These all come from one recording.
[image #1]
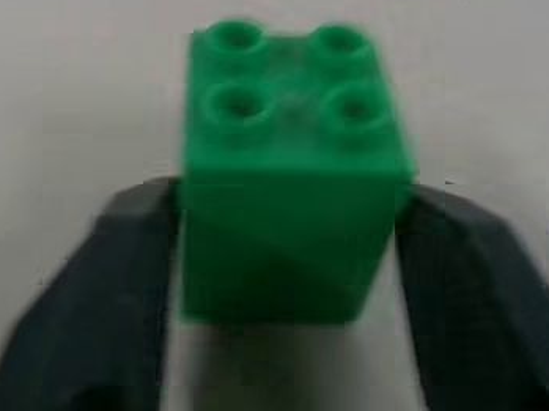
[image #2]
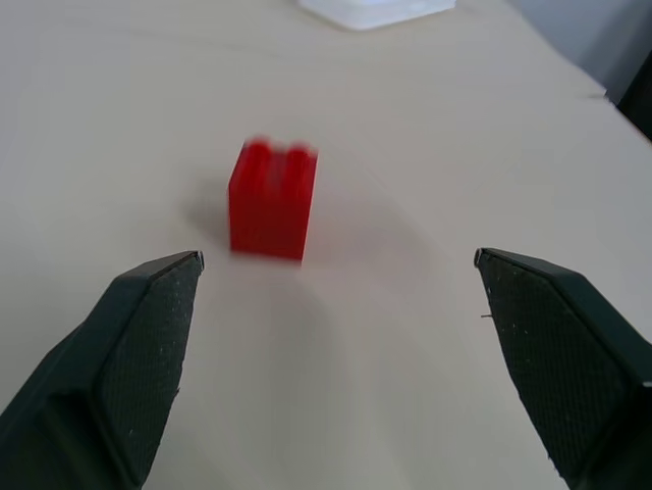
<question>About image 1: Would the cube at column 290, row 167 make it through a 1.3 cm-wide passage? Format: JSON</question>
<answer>{"result": false}</answer>
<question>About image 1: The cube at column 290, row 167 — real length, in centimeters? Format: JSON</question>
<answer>{"result_cm": 4.8}</answer>
